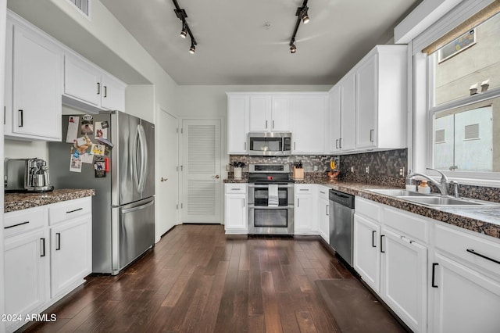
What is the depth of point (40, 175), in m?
2.09
